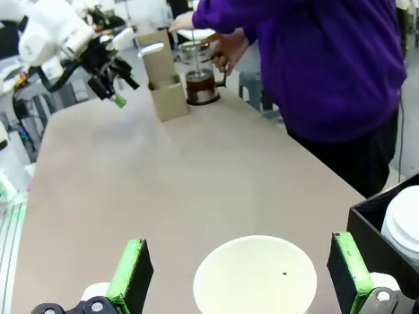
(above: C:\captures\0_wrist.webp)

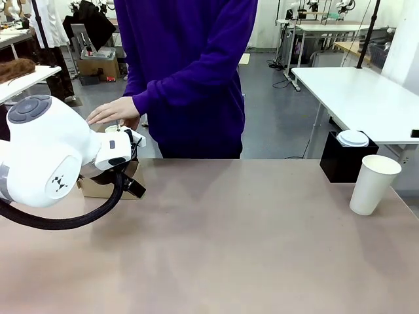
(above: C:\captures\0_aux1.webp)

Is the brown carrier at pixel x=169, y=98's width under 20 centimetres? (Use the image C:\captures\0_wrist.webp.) yep
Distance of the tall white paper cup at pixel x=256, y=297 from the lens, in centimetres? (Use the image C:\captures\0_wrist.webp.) The tall white paper cup at pixel x=256, y=297 appears at a camera distance of 25.1 centimetres.
